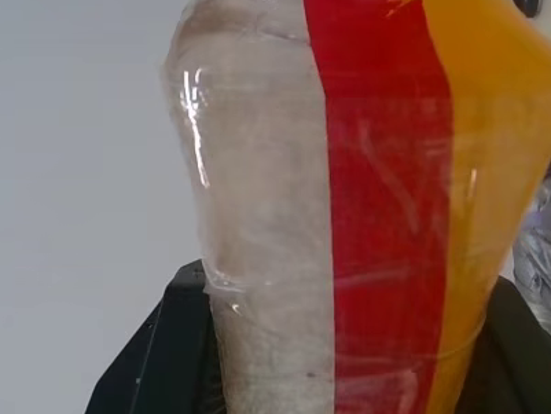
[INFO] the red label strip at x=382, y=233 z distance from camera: 0.059 m
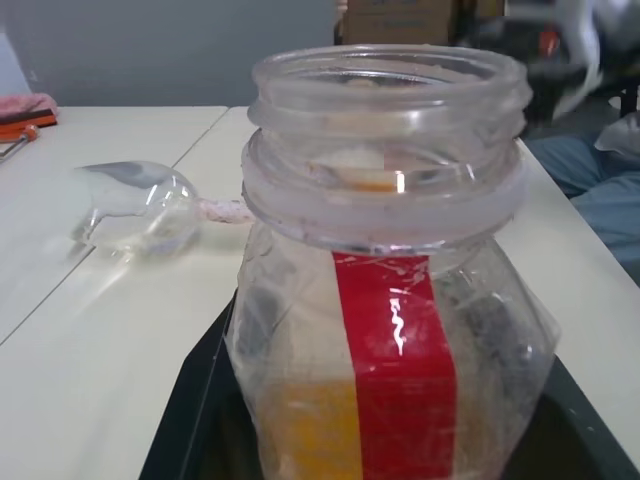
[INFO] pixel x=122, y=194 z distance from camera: 0.275 m
